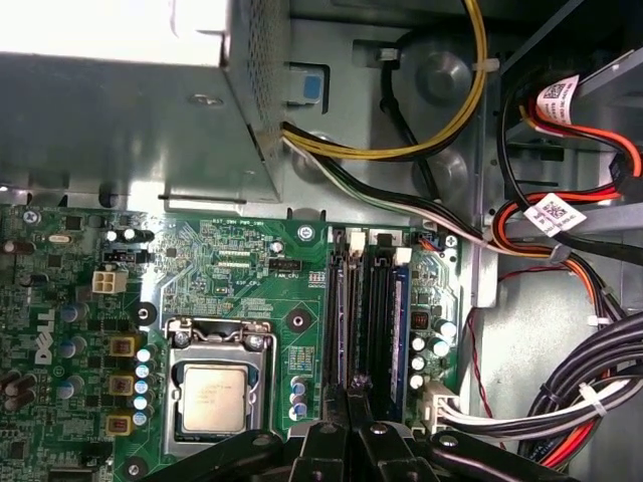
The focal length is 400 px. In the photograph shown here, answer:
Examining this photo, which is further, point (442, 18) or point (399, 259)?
point (442, 18)

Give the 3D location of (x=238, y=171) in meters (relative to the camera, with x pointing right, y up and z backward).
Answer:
(-0.027, 0.024, -0.131)

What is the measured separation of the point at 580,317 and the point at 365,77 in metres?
0.178

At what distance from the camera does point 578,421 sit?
14.5cm

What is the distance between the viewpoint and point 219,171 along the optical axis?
5.22 inches

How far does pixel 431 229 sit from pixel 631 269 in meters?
0.082

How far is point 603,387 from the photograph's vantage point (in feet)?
0.487

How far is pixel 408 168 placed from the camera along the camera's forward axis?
0.210 m

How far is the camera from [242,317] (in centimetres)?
19.4

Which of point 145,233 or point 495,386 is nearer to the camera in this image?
point 145,233

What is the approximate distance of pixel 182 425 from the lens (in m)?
0.187

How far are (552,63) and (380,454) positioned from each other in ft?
0.470

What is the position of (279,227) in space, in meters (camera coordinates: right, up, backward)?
(-0.021, 0.009, -0.197)

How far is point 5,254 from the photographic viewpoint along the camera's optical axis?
18.6 cm

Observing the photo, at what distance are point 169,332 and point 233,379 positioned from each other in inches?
1.49

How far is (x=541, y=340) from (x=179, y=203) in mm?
207

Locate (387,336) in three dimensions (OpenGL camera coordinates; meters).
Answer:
(0.031, -0.043, -0.185)

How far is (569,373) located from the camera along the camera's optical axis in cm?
15.5

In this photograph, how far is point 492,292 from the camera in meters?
0.206

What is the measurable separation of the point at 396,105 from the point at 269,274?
0.111m
